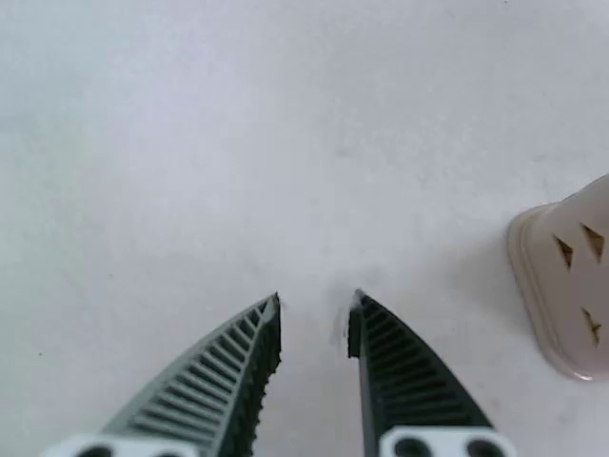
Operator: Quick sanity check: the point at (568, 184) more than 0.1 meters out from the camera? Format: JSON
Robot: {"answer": true}
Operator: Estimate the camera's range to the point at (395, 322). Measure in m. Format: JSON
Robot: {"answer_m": 0.116}
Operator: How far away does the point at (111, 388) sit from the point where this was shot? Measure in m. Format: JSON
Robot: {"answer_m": 0.168}
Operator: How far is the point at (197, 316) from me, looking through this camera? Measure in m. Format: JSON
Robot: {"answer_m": 0.176}
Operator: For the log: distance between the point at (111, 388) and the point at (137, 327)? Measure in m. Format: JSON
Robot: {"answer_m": 0.024}
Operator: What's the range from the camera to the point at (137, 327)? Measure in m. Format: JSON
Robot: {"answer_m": 0.174}
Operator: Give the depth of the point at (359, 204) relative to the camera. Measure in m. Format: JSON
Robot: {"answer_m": 0.189}
